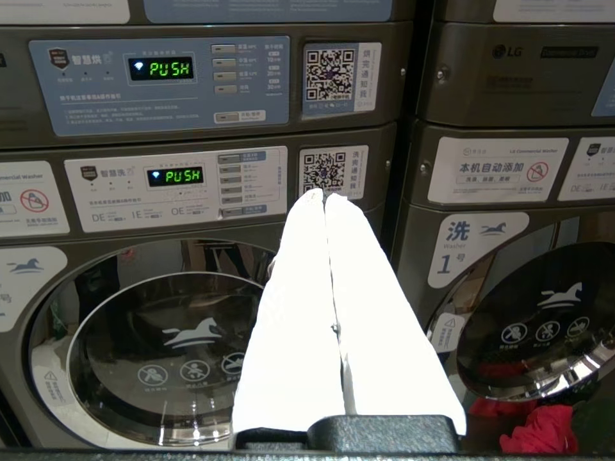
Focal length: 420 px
farther target (the spot at column 32, row 246, the spot at column 517, row 151) ... the spot at column 517, row 151
depth at the spot at column 571, row 49 ... 22 in
the spot at column 161, row 376 distance to camera ... 30 in
